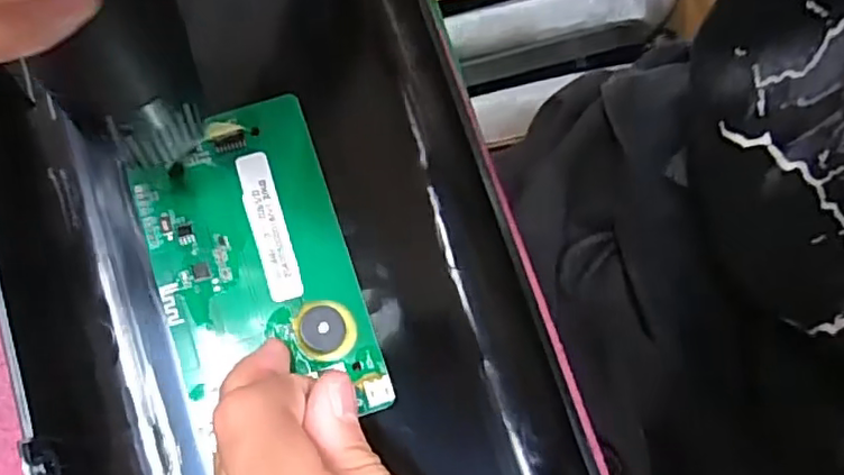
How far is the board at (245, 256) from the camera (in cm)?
21.0
